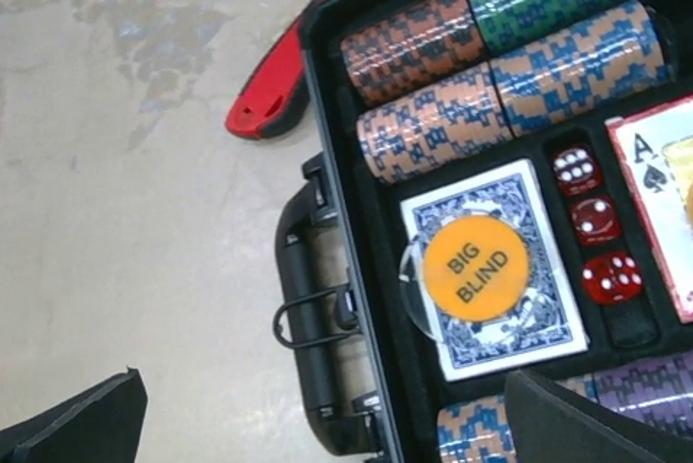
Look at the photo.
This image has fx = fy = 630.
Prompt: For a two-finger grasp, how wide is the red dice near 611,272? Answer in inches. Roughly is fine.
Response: 1 inch

